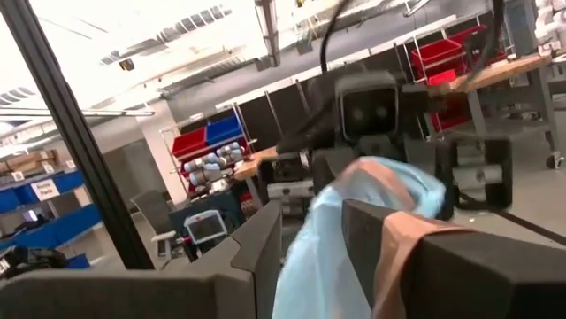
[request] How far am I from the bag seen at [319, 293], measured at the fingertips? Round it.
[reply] 5 cm
